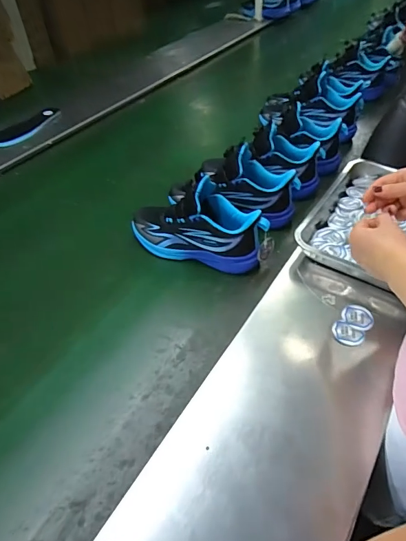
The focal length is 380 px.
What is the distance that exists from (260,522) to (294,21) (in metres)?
1.947

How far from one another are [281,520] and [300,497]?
0.116ft

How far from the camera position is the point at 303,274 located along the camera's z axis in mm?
718

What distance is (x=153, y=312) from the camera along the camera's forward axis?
0.708 meters

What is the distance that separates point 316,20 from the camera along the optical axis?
1.865 m

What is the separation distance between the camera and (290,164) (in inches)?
32.34

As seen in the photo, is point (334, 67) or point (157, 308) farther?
point (334, 67)

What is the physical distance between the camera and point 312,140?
0.865 meters

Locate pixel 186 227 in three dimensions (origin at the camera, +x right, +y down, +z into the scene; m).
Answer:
(-0.029, -0.078, 0.701)

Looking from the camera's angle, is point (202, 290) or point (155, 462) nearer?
point (155, 462)

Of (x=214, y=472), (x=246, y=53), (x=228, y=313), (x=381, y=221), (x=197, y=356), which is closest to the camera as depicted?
(x=214, y=472)

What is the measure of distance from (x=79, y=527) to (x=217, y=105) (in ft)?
7.277

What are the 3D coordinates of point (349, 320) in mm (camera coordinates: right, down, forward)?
(233, 79, 613)

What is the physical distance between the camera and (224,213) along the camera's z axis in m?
0.715

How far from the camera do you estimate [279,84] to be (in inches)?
77.94

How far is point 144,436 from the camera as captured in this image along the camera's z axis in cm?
52.1

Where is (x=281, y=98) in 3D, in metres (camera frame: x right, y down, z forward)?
(0.228, -0.499, 1.115)

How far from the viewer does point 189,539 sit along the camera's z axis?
424mm

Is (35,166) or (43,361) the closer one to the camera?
(43,361)

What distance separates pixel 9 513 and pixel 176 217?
548 mm

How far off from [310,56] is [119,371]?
1.628m

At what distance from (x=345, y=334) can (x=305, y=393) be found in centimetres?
12.2

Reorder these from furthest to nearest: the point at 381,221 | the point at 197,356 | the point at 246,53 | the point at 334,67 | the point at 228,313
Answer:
the point at 246,53
the point at 334,67
the point at 228,313
the point at 197,356
the point at 381,221
